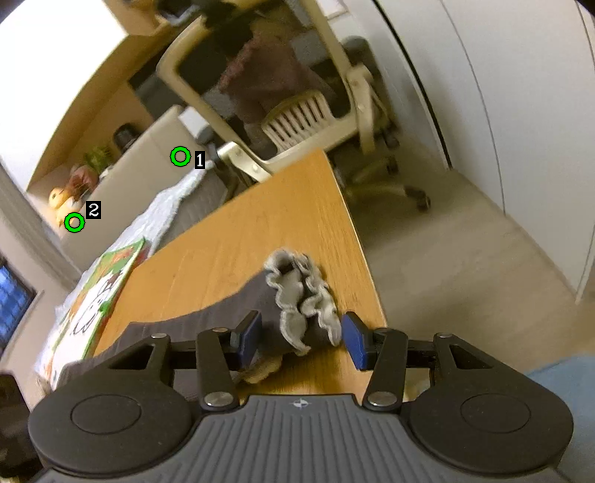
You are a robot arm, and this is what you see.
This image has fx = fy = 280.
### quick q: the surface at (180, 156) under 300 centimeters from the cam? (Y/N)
Y

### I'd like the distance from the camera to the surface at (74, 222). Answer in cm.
145

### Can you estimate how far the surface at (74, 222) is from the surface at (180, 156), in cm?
101

